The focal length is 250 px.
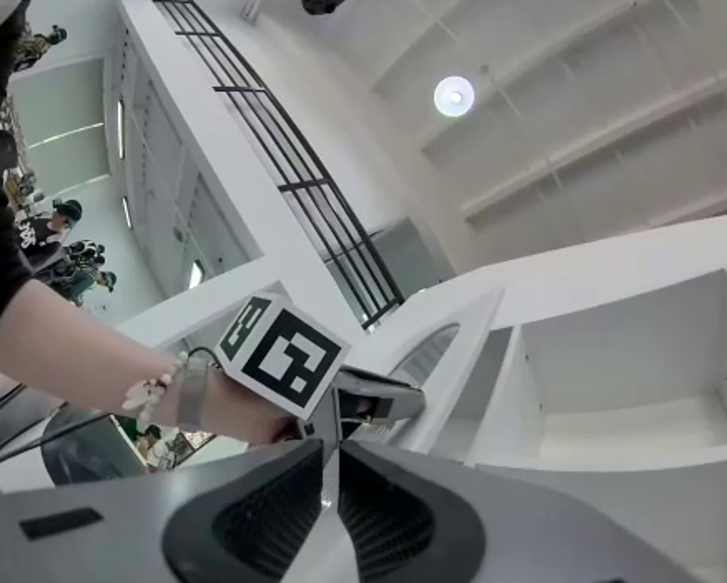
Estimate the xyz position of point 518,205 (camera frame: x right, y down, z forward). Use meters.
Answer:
(2.467, -1.385, 3.672)

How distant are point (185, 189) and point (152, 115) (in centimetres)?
133.8

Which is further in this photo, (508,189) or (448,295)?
(508,189)

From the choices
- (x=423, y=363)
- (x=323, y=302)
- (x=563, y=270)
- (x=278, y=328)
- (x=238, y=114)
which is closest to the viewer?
(x=278, y=328)

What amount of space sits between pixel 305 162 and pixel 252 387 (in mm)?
2920

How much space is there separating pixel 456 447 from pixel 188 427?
23.31 inches

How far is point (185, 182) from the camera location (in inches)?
87.28

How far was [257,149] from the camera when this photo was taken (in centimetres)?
227.0

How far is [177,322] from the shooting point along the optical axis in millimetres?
1190

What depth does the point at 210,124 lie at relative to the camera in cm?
175.2

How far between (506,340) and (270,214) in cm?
185.4

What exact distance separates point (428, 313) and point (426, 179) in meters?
3.067

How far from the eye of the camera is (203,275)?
8.353 feet

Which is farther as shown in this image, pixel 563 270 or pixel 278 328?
pixel 563 270

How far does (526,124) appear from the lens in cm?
303.9

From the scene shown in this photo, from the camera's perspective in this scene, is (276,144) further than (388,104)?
No

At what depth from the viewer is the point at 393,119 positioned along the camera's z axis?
388.5 centimetres

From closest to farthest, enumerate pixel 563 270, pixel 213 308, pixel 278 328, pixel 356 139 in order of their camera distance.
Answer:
1. pixel 278 328
2. pixel 563 270
3. pixel 213 308
4. pixel 356 139

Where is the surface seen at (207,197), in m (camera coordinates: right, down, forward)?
(-1.671, -1.067, 2.360)

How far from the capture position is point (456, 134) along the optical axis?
3.678m

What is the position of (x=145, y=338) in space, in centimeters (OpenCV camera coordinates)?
(-118.3, 23.7, 105.0)

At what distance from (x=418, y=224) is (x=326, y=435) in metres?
3.755

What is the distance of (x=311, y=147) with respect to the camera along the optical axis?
8.866 ft
